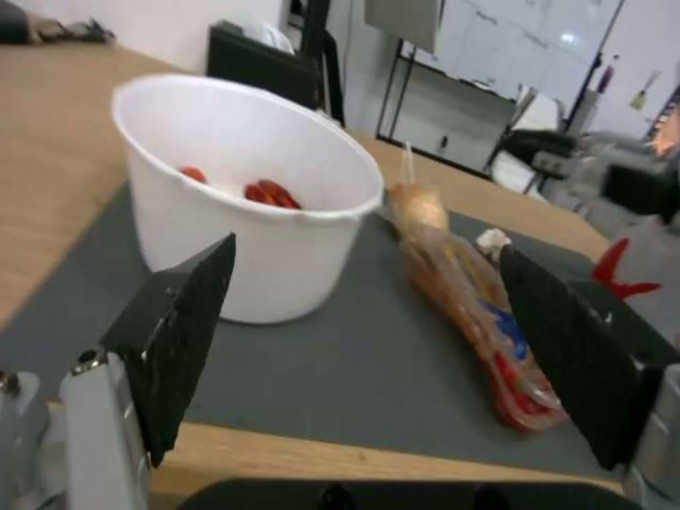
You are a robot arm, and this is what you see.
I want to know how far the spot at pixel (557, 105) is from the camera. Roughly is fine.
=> Somewhere near 256 cm.
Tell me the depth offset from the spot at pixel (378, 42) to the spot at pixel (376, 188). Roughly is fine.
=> About -250 cm.
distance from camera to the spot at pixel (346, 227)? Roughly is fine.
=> Somewhere near 26 cm.
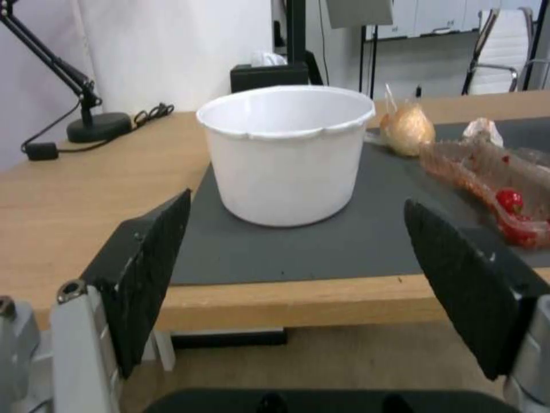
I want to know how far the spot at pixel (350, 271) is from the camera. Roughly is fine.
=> Somewhere near 27 cm.
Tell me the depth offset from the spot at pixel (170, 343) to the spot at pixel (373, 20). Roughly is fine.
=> About 61 cm.
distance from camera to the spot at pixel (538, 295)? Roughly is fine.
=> Somewhere near 7 cm.
